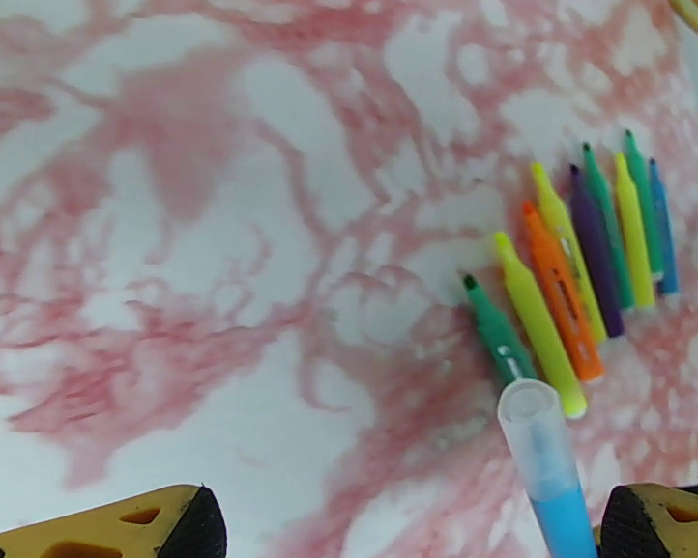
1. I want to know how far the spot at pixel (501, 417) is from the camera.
15.8 centimetres
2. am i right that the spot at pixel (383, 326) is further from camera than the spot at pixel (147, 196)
yes
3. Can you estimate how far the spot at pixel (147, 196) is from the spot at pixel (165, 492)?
14.0 centimetres
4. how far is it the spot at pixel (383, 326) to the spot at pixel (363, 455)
5.5 centimetres
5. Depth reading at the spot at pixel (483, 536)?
30.6 centimetres
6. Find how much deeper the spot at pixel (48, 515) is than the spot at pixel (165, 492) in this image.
8.3 centimetres
